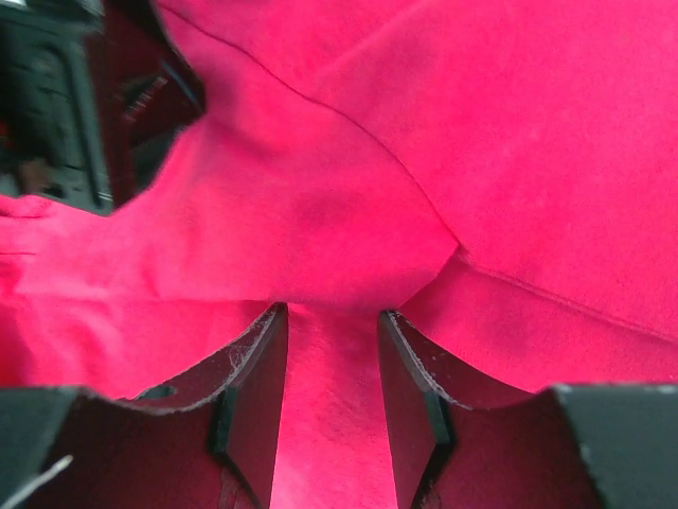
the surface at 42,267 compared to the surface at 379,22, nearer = surface at 379,22
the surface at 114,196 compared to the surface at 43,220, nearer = surface at 114,196
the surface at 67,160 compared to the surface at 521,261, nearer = surface at 67,160
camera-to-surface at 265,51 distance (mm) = 160
